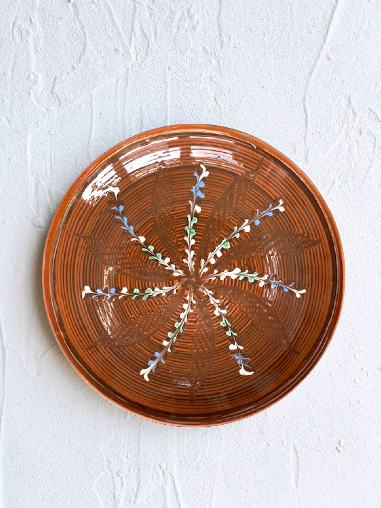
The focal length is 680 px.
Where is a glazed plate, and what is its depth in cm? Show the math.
Location: (193, 275)
Edge pixels: (65, 195), (321, 356)
Size in pixels = sqrt((321 - 65)^2 + (356 - 195)^2) = 302 px
Physical size: about 22.0 cm
Distance = focal length * physical size / size in pixels = 680 * 22.0 / 302 = 49.5 cm
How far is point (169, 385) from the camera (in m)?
0.496
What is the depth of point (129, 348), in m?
0.493
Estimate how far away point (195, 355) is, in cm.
49.6
